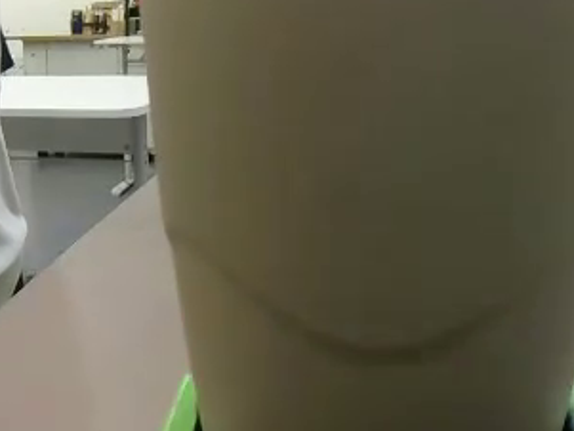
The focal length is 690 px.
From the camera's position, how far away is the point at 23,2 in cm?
507.3

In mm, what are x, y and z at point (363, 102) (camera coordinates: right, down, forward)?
(7, -11, 64)

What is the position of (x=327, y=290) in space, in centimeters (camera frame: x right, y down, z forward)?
(0.4, 0.8, 7.5)

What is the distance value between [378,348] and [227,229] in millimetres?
22

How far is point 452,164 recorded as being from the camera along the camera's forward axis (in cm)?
6.6

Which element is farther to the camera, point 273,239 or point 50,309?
point 50,309

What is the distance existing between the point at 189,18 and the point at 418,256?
0.113ft

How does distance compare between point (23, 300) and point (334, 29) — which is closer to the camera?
point (334, 29)

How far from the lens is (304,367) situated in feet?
0.265

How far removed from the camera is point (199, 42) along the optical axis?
0.229 feet

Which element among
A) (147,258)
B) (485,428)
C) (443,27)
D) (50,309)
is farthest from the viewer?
(147,258)

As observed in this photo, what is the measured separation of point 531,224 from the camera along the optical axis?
2.81 inches

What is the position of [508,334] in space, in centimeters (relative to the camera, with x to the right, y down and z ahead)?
(2.6, 1.4, 7.8)

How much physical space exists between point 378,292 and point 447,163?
0.016m

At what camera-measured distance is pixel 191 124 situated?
7.5 cm

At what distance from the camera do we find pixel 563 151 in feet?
0.226

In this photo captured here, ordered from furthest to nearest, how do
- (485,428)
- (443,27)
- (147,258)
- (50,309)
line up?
(147,258) > (50,309) > (485,428) > (443,27)

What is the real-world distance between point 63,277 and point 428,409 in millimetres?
383

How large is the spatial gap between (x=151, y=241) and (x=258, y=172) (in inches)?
17.06

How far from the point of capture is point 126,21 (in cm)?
441.7

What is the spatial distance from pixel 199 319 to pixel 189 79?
33 mm

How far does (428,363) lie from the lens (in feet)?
0.254
